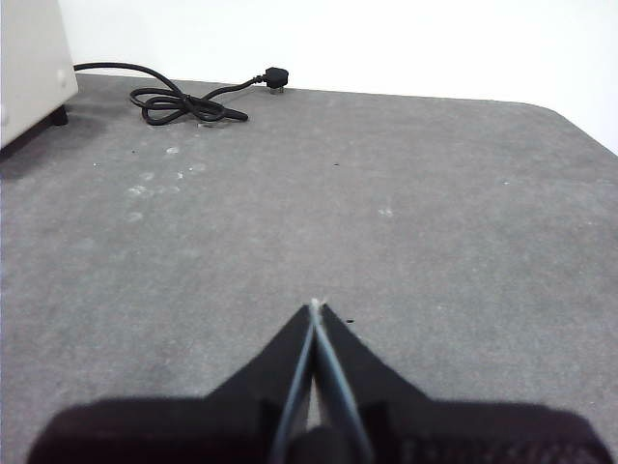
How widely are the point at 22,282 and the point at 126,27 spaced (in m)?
0.518

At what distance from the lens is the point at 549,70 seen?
0.696 metres

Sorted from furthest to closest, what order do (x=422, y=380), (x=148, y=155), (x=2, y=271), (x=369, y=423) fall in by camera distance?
1. (x=148, y=155)
2. (x=2, y=271)
3. (x=422, y=380)
4. (x=369, y=423)

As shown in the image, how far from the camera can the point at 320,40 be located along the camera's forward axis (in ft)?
2.217

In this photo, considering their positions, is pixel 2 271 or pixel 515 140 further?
pixel 515 140

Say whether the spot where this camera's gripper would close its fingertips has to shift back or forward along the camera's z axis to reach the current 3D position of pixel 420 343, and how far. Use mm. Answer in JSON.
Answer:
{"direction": "forward", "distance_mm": 144}

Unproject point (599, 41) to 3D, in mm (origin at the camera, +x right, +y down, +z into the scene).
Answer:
(433, -290, 666)

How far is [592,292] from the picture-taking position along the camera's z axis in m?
0.332

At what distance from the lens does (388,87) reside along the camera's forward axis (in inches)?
28.22

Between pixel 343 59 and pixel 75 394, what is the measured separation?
23.94 inches

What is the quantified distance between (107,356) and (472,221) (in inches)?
12.47

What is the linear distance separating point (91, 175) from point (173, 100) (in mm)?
177

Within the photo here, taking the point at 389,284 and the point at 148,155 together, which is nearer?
the point at 389,284

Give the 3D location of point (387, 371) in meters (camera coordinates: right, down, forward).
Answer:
(0.014, 0.029, 0.088)

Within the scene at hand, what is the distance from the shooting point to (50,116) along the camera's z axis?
1.684ft

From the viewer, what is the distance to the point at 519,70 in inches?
27.45

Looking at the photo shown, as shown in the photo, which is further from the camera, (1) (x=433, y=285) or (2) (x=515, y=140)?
(2) (x=515, y=140)

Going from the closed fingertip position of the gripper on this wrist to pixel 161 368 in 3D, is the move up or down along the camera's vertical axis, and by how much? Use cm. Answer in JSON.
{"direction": "down", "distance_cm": 5.2}

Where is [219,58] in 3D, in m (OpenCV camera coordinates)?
(-0.154, -0.273, 0.694)

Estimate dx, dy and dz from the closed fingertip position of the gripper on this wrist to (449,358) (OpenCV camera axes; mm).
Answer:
(82, 53, 136)

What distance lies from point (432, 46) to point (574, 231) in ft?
1.315

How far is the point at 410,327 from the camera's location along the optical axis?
0.289 m

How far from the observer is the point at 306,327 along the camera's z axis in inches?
4.30

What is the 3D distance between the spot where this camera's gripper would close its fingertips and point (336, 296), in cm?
17.6

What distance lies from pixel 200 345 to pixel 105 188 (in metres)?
0.219

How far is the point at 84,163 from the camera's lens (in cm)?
44.4

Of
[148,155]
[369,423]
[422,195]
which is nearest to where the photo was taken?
[369,423]
